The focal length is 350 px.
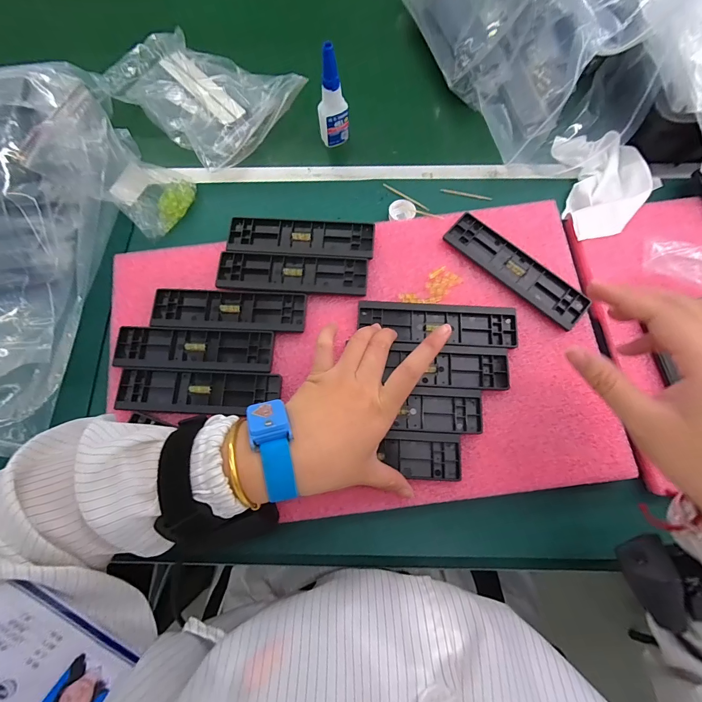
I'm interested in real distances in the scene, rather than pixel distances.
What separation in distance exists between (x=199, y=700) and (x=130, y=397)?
0.25 m

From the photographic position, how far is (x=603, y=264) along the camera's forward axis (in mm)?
370

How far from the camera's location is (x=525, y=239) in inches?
14.92

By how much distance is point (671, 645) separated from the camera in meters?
0.26

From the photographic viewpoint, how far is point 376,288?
36.9 cm

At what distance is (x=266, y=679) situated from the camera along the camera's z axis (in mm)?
212

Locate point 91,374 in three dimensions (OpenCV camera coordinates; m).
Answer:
(-0.278, 0.026, 0.374)

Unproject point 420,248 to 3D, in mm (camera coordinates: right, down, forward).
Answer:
(76, -112, 381)

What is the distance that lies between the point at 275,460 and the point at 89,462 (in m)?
0.12

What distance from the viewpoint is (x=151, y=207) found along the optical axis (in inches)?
16.08

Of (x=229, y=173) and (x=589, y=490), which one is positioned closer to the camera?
(x=589, y=490)

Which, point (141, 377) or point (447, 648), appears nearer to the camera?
point (447, 648)

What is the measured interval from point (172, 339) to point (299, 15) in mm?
565

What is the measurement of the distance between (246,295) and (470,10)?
462mm

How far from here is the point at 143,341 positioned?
35.8cm

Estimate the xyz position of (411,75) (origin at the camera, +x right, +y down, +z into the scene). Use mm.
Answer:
(89, -404, 512)

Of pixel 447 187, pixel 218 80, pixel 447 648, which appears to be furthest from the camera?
pixel 218 80

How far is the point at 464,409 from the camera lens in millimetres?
334

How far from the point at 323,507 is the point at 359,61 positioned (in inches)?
26.47

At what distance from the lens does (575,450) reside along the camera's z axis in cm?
32.7

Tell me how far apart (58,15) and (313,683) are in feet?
3.08

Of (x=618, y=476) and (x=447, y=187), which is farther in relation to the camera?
(x=447, y=187)

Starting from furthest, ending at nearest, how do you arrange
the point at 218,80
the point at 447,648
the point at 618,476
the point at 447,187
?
the point at 218,80 > the point at 447,187 > the point at 618,476 > the point at 447,648
